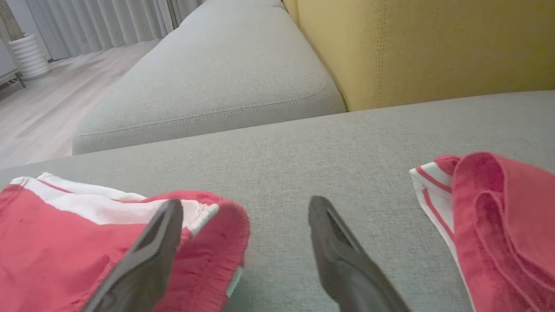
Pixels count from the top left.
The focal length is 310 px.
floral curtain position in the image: Floral curtain not visible
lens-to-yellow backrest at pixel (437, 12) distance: 17.9 in
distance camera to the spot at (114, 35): 138.5 in
